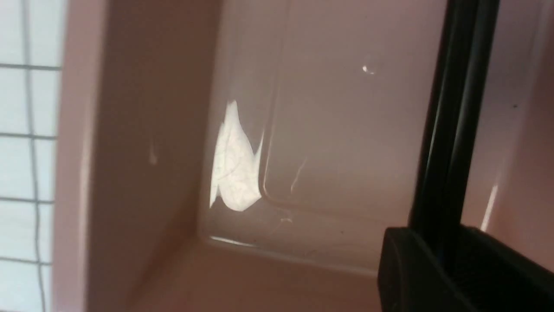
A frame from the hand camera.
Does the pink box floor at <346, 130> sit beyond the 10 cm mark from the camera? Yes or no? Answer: Yes
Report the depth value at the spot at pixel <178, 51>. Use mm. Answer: 162 mm
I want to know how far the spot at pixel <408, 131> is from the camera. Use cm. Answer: 21.6 cm
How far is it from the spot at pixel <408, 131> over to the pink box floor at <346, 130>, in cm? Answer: 3.4 cm
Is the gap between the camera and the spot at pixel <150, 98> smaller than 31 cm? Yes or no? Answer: Yes
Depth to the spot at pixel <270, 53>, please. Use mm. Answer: 213 mm
